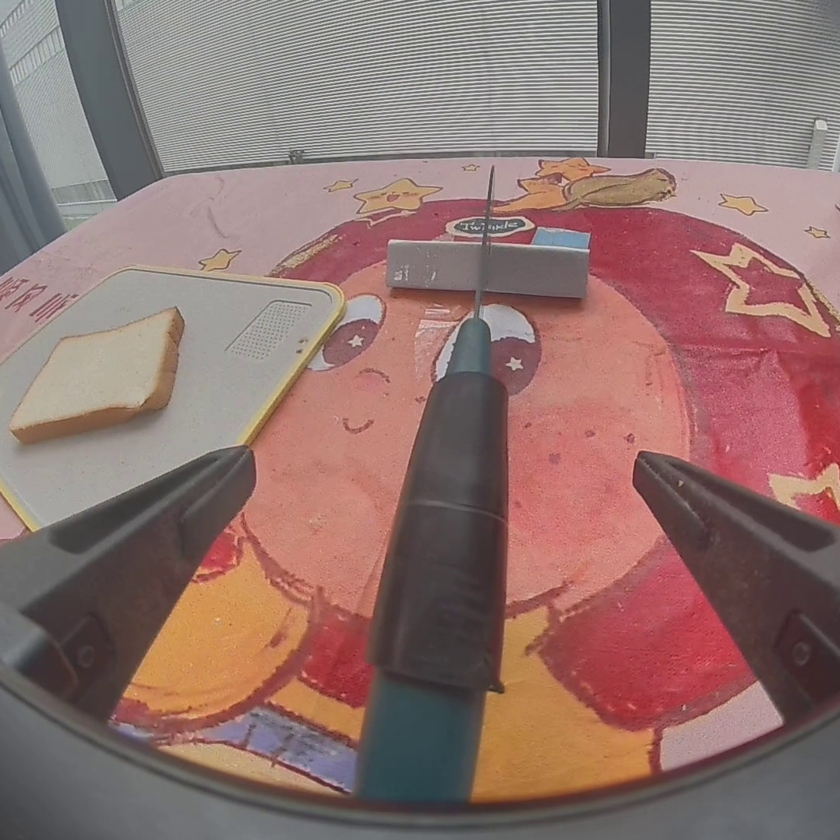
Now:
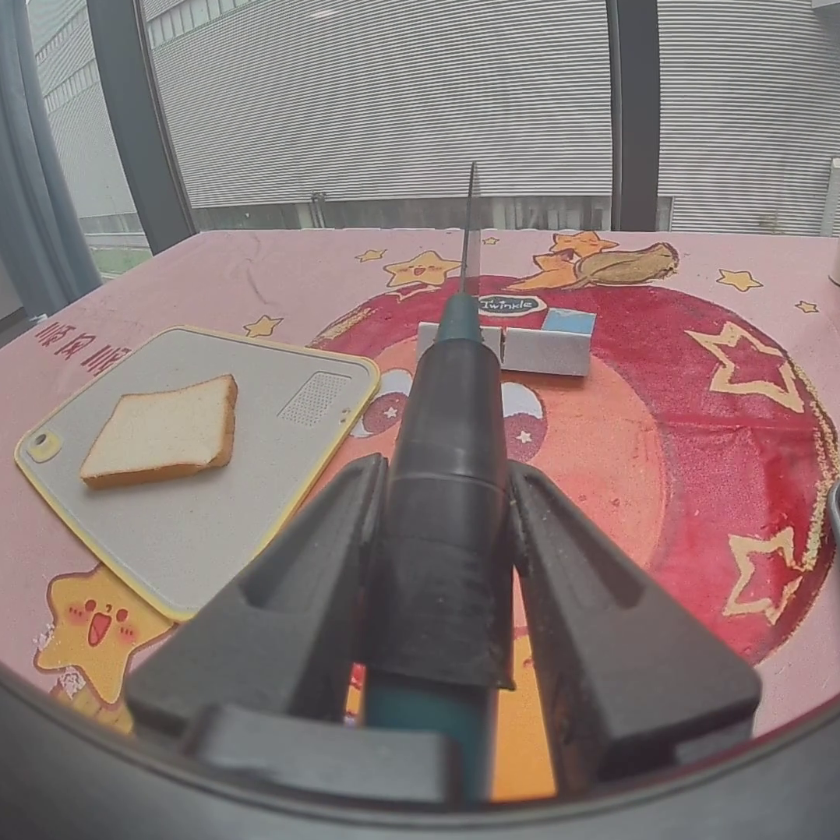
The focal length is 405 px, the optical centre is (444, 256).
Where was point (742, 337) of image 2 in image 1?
[754, 259]
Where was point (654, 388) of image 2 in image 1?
[662, 309]
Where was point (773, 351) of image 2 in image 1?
[788, 273]
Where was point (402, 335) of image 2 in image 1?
[371, 260]
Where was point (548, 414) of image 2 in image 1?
[542, 338]
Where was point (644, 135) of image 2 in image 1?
[631, 85]
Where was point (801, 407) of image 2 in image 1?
[827, 331]
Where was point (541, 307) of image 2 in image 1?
[529, 226]
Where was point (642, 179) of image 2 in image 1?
[629, 133]
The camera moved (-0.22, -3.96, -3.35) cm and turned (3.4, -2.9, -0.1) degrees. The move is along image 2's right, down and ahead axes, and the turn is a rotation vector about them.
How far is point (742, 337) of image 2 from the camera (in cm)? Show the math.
In image 1: (754, 259)
Lens distortion: too large to triangulate
Depth: about 25.2 cm
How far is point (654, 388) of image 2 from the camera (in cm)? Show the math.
In image 1: (662, 309)
Lens distortion: too large to triangulate
Depth: about 22.8 cm
